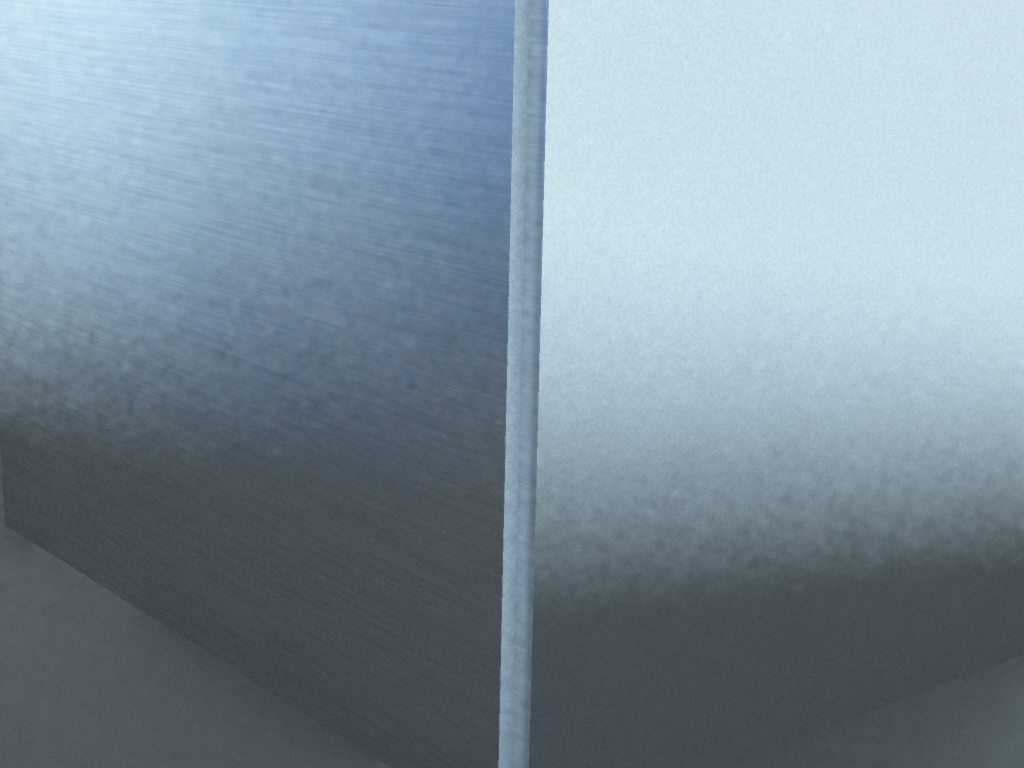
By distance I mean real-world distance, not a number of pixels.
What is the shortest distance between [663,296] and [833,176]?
2.17 inches

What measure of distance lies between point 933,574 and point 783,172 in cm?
12.3

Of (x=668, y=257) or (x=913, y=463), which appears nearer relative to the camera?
(x=668, y=257)

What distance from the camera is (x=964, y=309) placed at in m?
0.442

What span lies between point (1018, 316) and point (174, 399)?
0.218 m

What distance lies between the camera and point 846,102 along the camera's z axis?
0.400 m

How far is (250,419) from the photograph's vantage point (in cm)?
44.4

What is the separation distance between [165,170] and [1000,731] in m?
0.251

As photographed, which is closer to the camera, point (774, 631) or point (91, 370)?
point (774, 631)

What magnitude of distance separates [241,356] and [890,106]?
166 mm

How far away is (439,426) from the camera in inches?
15.03

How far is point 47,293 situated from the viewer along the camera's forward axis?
0.527 metres

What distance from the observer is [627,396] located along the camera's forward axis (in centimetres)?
37.5

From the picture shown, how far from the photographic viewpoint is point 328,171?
40.2 centimetres

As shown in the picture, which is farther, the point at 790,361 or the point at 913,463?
the point at 913,463

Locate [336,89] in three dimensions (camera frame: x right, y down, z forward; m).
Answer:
(-0.038, -0.064, 0.395)

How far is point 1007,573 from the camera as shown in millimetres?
477

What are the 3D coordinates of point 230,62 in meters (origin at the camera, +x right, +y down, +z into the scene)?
(-0.067, -0.076, 0.429)

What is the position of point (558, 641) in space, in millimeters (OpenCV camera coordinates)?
(10, 54, 377)

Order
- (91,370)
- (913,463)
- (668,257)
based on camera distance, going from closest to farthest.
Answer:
(668,257) < (913,463) < (91,370)

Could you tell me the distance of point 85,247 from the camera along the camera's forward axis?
503 millimetres

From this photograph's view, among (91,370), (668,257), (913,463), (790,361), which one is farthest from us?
(91,370)

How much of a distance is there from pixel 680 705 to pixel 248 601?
11.8 centimetres
